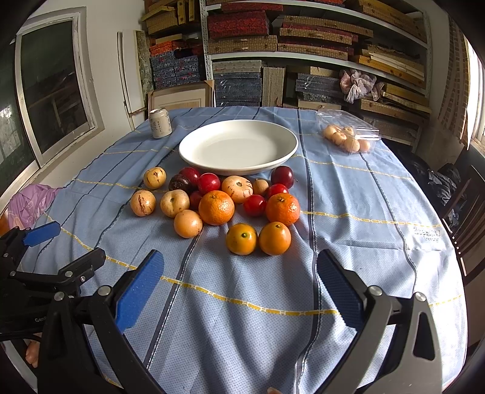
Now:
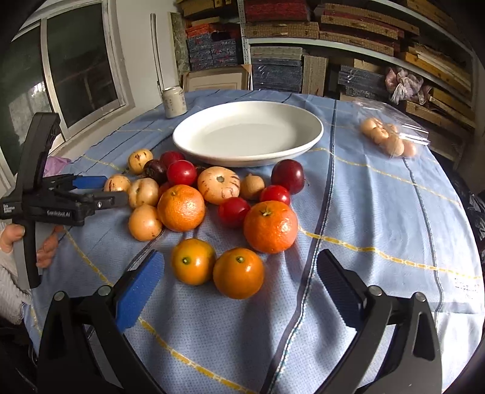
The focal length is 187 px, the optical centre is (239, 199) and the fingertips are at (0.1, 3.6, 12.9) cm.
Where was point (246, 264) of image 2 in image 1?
[282, 228]
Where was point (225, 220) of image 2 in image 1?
[250, 211]
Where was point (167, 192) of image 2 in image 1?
[206, 197]
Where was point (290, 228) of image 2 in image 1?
[296, 207]
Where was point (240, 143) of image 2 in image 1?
[236, 156]
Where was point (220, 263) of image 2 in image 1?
[264, 233]
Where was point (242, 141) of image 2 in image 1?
[236, 155]
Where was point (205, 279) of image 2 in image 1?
[254, 247]
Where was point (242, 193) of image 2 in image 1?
[255, 192]
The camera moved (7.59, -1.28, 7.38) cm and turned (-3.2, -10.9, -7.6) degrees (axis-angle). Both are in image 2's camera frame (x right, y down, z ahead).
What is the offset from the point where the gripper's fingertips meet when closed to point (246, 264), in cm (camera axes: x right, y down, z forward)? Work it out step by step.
Match in image 1: (282, 228)
Lens distortion: small
With the camera's turn undone = (282, 228) rotated by (3.2, 10.9, 7.6) degrees = (317, 227)
Disparity in x = 317 - 246 = 71 px
Pixels from centre = 317 - 239 = 78 px
Depth = (focal length * move right - pixels from centre * move ahead) / disparity = (187 * 7.59 - 78 * 7.38) / 71 = (1419.33 - 575.64) / 71 = 843.69 / 71 = 11.9 cm
Right of the camera ≈ 0.5 cm
Down from the camera ≈ 4.3 cm
From the fingertips = (right, down, depth) - fingertips = (0.5, 4.3, 11.9) - (0.1, 3.6, 12.9) = (0.4, 0.7, -1.0) cm
Between the fingers? yes
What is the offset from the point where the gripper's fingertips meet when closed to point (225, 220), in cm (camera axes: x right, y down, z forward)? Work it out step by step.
Match in image 1: (250, 211)
Lens distortion: small
With the camera's turn undone = (250, 211) rotated by (3.2, 10.9, 7.6) degrees = (285, 205)
Disparity in x = 285 - 225 = 60 px
Pixels from centre = 285 - 239 = 46 px
Depth = (focal length * move right - pixels from centre * move ahead) / disparity = (187 * 7.59 - 46 * 7.38) / 60 = (1419.33 - 339.48) / 60 = 1079.85 / 60 = 18.0 cm
Right of the camera = (x - centre x) * depth / focal length = (225 - 239) * 18.0 / 187 = -1.3 cm
Down from the camera = (y - centre y) * depth / focal length = (220 - 199) * 18.0 / 187 = 2.0 cm
From the fingertips = (right, down, depth) - fingertips = (-1.3, 2.0, 18.0) - (0.1, 3.6, 12.9) = (-1.4, -1.6, 5.1) cm
Between the fingers? no
